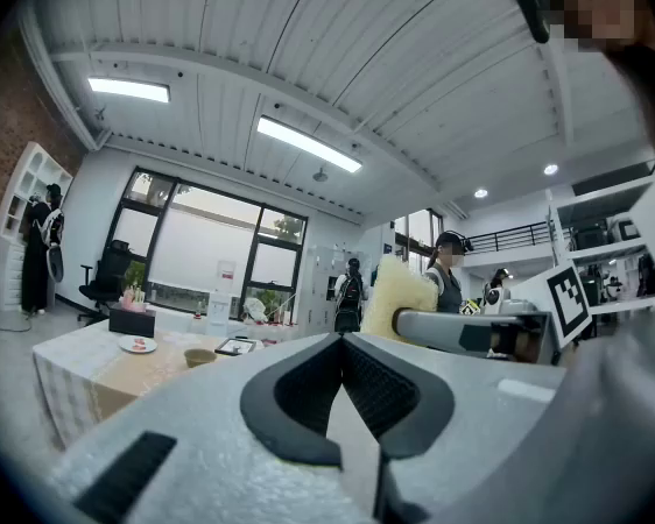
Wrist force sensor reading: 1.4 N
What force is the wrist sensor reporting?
The wrist force sensor is reporting 1.4 N.
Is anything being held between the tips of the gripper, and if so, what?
Nothing that can be seen
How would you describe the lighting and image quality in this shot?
Brightly lit, wide-angle distortion, blurry edges
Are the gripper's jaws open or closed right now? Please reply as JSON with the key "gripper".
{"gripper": "closed"}
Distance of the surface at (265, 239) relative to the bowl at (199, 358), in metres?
3.03 m
